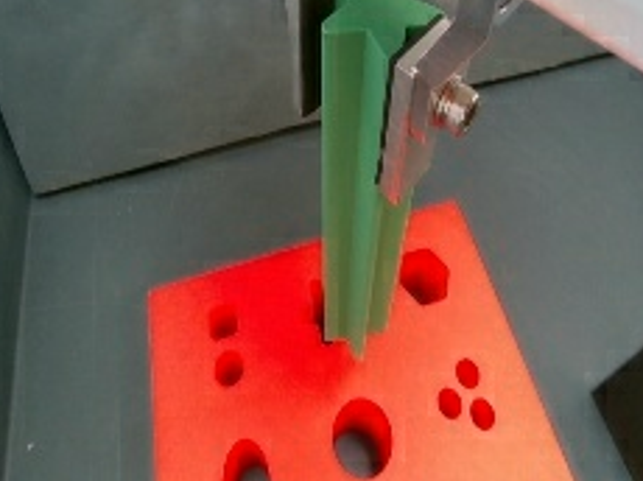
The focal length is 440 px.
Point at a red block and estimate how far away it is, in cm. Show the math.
Location: (471, 471)
Edge pixels: (156, 400), (533, 388)
Span in pixels = √((533 − 156)² + (400 − 388)²) = 377 px
Actual span ≈ 23.4 cm
Distance from the camera = focal length × actual span / span in pixels = 440 × 23.4 / 377 = 27.3 cm
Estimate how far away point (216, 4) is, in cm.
38.9
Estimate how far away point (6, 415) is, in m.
0.302
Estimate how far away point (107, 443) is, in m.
0.299
